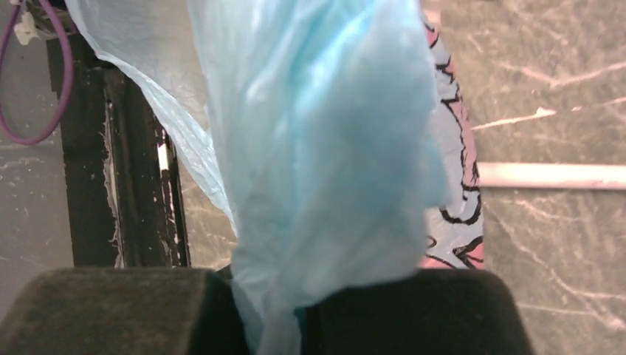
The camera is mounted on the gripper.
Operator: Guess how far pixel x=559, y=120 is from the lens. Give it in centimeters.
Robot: approximately 35.7 cm
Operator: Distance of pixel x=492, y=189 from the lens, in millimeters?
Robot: approximately 350 mm
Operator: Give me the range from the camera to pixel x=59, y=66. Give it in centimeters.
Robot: approximately 37.3 cm
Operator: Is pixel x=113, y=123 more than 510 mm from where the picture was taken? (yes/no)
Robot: no
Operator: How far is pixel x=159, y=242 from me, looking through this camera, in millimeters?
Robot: approximately 350 mm
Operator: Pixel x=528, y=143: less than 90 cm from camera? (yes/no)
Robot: yes
